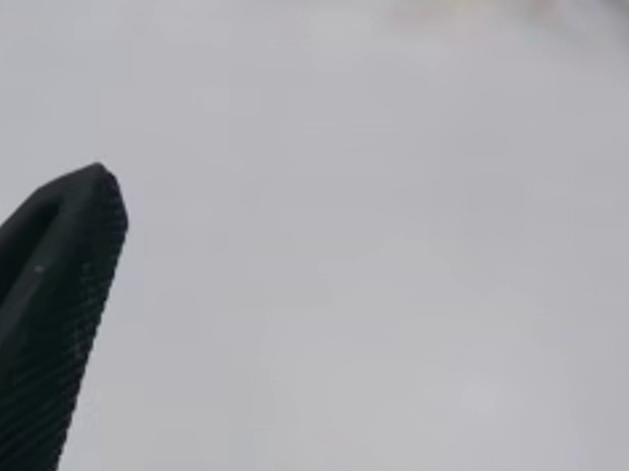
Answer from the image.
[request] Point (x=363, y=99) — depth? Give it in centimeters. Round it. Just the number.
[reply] 43
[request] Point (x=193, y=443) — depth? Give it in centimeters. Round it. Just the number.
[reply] 28
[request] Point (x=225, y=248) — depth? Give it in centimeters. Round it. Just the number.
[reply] 34
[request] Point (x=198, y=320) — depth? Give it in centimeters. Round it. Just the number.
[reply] 32
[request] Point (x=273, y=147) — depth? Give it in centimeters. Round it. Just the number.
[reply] 39
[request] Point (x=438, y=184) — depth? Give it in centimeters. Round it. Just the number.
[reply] 38
